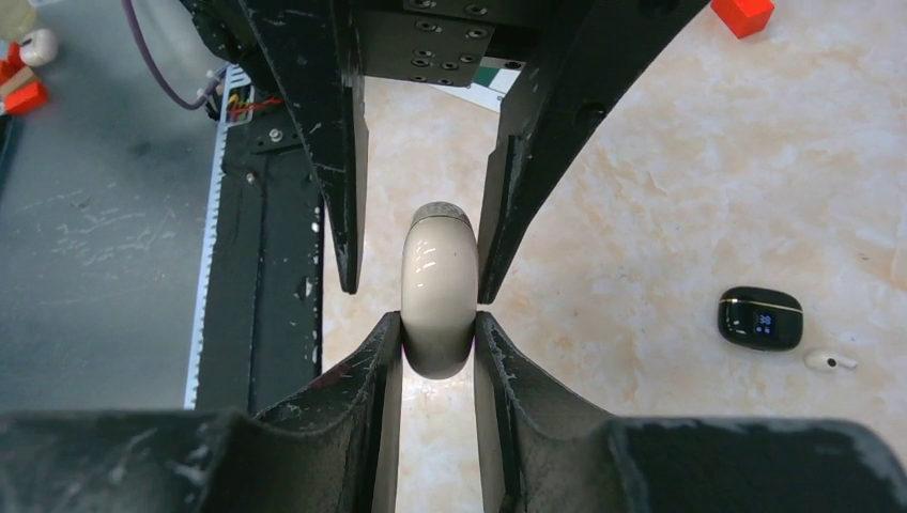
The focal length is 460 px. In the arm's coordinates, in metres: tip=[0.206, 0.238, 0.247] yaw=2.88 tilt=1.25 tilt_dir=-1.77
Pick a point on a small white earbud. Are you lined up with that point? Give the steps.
Small white earbud: pixel (823, 360)
Where the gripper would land if it went straight down: (441, 323)
Offset right in the image ≈ 0.227 m
Offset up in the image ≈ 0.016 m, ignoring height (the point only appears below the landing spot because of the viewpoint)
Image right, in the arm's axes = (cos(yaw), sin(yaw)) = (cos(2.88), sin(2.88)) = (-0.966, 0.259)
Image up, in the arm's axes = (-sin(yaw), cos(yaw)) = (-0.259, -0.966)
Move = offset right * image right + offset up * image up = 0.227 * (-0.966, 0.259) + 0.016 * (-0.259, -0.966) = (-0.223, 0.043) m
Goal = tip + move = (0.206, 0.238) + (-0.223, 0.043) = (-0.017, 0.281) m
Length of the move = sqrt((-0.223)^2 + 0.043^2) = 0.227 m
Lined up (within 0.02 m)? 0.227 >= 0.02, so no
